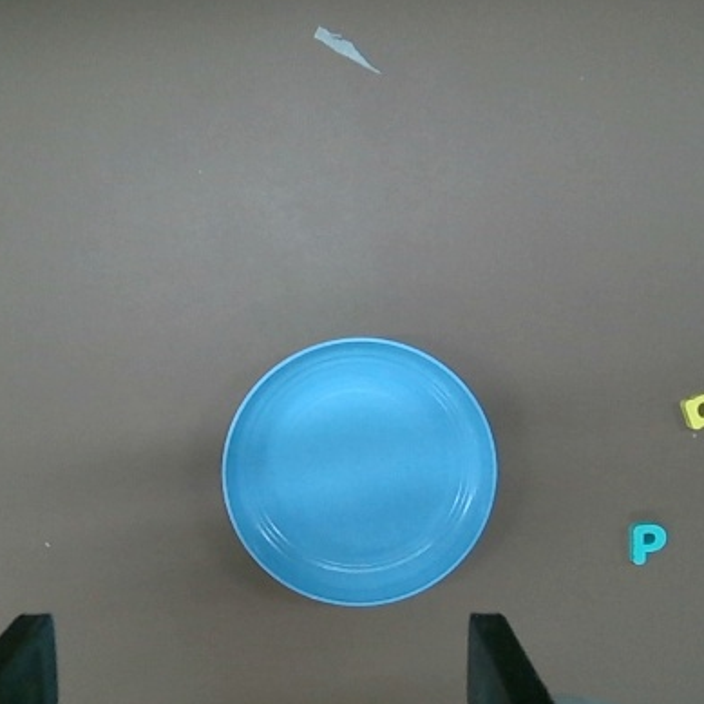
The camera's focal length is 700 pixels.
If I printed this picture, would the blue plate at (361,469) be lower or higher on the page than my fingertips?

In the picture, the blue plate at (361,469) appears higher than the fingertips.

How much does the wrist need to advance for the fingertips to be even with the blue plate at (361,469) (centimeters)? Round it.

It's 35 centimeters.

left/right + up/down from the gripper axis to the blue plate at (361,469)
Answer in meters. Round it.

You'd move 0.05 meters to the right and 0.05 meters down.

